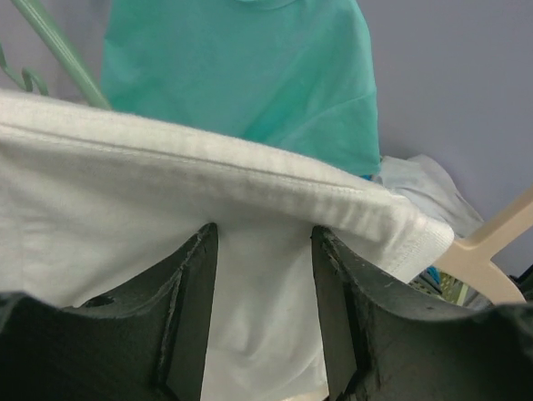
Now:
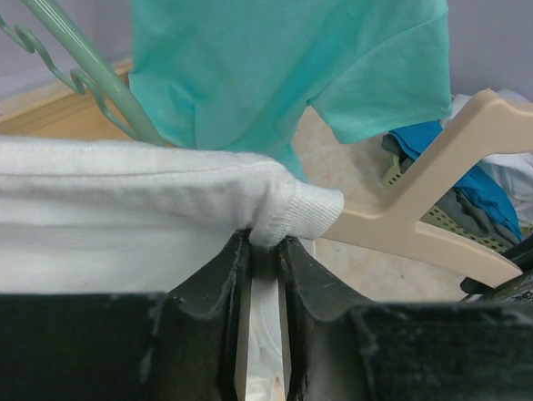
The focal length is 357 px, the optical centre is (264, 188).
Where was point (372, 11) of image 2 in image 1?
[320, 84]
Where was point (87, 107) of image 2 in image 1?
hidden
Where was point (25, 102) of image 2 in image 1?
out of view
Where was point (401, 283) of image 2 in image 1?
hidden
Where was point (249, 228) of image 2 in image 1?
moved
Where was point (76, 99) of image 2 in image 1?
hidden
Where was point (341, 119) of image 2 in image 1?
hidden
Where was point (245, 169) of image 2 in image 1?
moved
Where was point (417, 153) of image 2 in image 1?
hidden
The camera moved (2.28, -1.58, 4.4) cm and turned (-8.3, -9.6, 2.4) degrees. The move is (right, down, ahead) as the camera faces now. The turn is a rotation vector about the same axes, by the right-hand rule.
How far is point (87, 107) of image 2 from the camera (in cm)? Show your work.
Match in image 1: hidden, so can't triangulate
Depth by eye ≈ 63.6 cm
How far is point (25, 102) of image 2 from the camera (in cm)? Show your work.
Match in image 1: out of view, so can't triangulate
Depth by eye ≈ 59.3 cm
